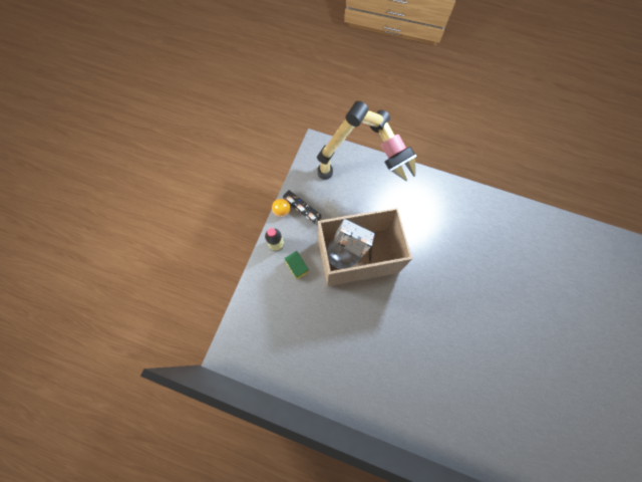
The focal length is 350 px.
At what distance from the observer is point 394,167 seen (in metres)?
1.236

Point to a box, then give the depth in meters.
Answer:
(302, 207), 1.478 meters

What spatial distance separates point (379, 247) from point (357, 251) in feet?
0.722

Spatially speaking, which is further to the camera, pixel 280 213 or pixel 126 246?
pixel 126 246

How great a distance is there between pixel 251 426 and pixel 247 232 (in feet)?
3.640

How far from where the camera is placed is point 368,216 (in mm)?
1295

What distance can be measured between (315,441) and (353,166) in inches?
43.90

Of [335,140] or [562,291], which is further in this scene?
[562,291]

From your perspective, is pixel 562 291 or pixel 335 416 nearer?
pixel 335 416

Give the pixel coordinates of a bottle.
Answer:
(274,239)

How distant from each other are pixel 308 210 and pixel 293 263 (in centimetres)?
23.8

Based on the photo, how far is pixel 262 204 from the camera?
2291 millimetres

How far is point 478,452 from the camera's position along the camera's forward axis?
123.0cm

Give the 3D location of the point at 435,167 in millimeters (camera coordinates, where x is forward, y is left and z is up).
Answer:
(2380, -781, 501)

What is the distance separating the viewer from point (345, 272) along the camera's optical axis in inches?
48.42

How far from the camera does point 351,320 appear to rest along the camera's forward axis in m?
1.370

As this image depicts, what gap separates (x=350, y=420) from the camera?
1.260 meters

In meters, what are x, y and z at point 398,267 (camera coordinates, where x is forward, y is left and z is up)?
(1.323, -0.294, -0.100)

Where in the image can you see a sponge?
(296,264)

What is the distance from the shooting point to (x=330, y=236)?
1.431m
